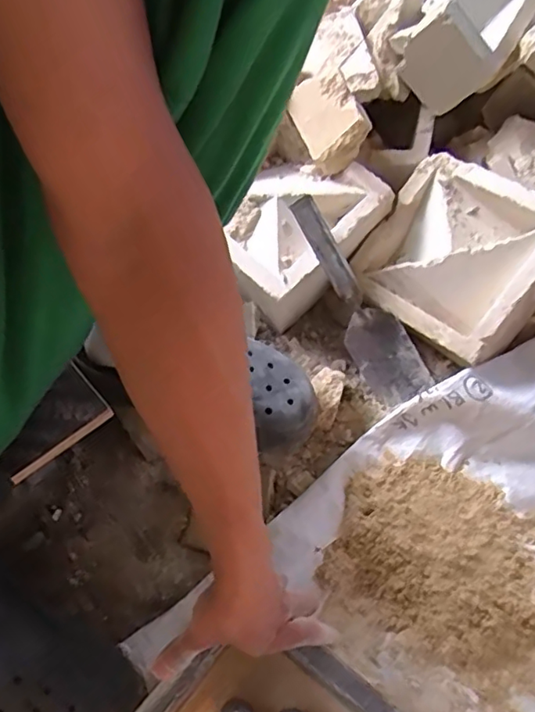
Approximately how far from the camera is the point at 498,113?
76.0 cm

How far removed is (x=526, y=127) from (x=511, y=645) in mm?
597

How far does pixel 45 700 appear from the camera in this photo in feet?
1.487

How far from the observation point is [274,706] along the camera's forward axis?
1.518ft

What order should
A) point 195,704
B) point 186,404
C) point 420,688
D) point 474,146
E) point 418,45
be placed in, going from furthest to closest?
point 474,146 > point 418,45 > point 420,688 > point 195,704 > point 186,404

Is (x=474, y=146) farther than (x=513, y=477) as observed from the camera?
Yes

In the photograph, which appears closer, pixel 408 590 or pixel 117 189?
pixel 117 189

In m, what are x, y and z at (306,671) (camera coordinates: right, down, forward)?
(0.034, 0.276, 0.474)

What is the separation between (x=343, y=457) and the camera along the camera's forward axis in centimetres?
61.8

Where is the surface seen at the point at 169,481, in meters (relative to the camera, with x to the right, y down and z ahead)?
(-0.110, 0.141, 0.627)

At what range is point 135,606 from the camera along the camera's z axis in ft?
1.861

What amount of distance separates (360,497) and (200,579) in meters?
0.189

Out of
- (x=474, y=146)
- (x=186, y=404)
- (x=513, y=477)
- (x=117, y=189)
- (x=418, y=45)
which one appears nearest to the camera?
(x=117, y=189)

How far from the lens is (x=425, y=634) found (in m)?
0.544

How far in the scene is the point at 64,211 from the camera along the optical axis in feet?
0.824

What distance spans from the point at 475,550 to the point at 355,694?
21.6 centimetres

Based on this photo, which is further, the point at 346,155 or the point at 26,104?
the point at 346,155

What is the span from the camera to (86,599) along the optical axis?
56.8 centimetres

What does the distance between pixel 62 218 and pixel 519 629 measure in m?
0.557

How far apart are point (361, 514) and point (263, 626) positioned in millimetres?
225

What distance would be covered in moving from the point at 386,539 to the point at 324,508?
7.2 cm

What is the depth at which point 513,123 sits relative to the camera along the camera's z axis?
28.84 inches

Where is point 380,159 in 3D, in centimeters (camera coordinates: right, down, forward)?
(14.5, -25.0, 75.4)
